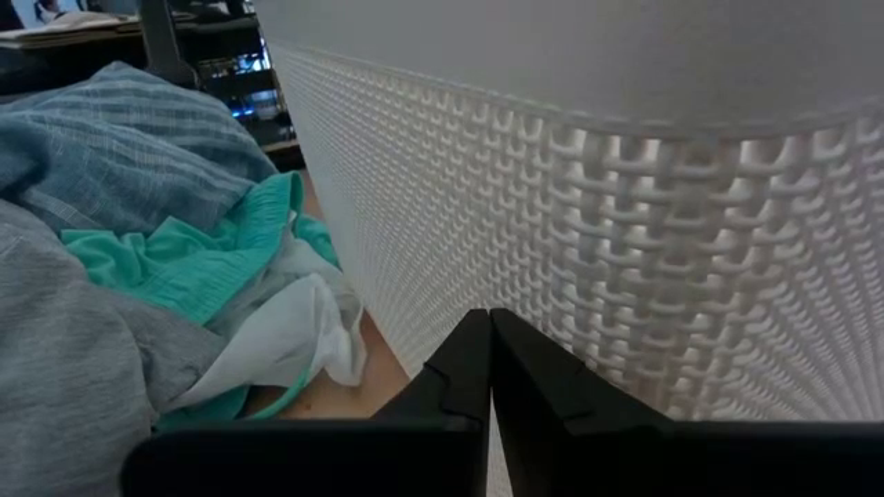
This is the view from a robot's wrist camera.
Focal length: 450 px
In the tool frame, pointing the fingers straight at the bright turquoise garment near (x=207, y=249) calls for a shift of 0.18 m left and 0.06 m down.
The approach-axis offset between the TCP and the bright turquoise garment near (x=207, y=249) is 0.21 m.
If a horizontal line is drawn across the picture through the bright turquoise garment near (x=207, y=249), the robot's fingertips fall below it.
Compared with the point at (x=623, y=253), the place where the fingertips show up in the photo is lower.
